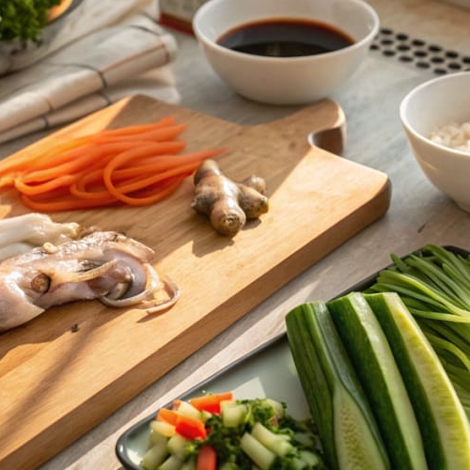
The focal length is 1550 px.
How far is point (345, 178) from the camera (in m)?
1.007
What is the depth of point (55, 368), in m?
0.856
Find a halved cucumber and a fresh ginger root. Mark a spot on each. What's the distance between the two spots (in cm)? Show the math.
Halved cucumber: at (339, 410), depth ≈ 79.2 cm
Fresh ginger root: at (227, 198), depth ≈ 95.9 cm
Offset across the image ≈ 12.7 cm
Depth offset = 95.9 - 79.2 = 16.7 cm
Total distance = √(offset across the image² + depth offset²) = √(12.7² + 16.7²) = 21.0 cm
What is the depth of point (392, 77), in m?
1.186
